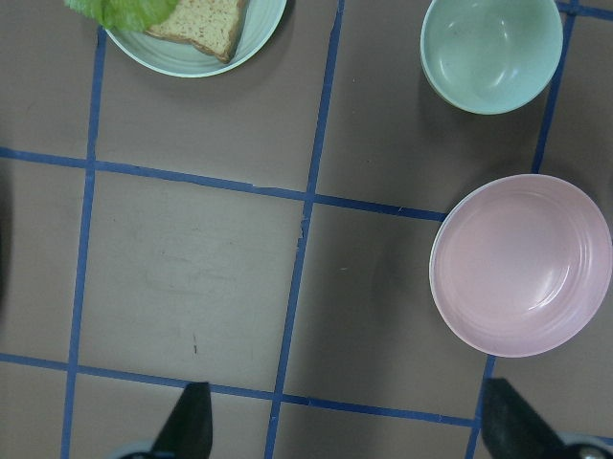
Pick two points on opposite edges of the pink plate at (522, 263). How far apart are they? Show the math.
Real span ≈ 20.3 cm
Opposite edges: (521, 174), (521, 357)
Span in pixels = 357 - 174 = 183 px
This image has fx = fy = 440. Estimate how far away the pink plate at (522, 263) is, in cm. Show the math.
Depth = focal length * real span / span in pixels = 440 * 20.3 / 183 = 48.8 cm
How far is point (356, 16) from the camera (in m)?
0.47
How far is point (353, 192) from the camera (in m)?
0.49
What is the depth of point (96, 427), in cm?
52.9
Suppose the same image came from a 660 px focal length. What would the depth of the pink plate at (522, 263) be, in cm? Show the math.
Depth = focal length * real span / span in pixels = 660 * 20.3 / 183 = 73.2 cm
